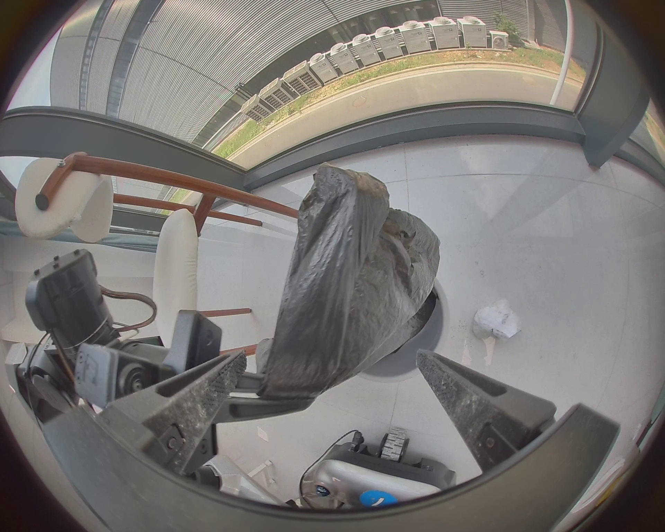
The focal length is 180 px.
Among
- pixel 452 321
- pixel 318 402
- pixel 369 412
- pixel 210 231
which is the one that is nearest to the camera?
pixel 452 321

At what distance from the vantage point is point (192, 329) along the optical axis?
0.09 meters

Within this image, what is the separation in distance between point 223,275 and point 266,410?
109.3 cm

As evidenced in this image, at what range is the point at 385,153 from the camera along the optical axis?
52.7 centimetres

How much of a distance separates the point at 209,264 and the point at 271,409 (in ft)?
4.30

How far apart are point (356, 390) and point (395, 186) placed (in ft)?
2.24

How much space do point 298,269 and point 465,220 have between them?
1.675ft

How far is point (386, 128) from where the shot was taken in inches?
18.56

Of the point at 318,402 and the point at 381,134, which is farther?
the point at 318,402

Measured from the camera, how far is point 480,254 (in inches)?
15.27

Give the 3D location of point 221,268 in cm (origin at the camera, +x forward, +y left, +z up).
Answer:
(101.8, 68.6, -1.2)

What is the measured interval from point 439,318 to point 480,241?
0.31 m

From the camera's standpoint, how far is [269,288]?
2.542 ft

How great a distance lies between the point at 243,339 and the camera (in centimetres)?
87.2

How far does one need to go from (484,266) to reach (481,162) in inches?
11.82

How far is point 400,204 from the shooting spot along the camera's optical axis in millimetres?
504

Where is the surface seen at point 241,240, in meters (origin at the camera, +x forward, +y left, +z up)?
(0.910, 0.490, 0.145)

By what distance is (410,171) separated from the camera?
487 millimetres

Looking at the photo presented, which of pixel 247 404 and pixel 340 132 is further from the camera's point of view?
pixel 340 132

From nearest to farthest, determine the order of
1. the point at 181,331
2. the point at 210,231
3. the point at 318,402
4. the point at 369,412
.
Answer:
the point at 181,331 → the point at 369,412 → the point at 318,402 → the point at 210,231

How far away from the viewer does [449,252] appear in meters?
0.43

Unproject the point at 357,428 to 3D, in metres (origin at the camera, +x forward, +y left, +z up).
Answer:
(0.525, -0.097, -0.599)

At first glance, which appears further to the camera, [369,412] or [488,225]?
[369,412]
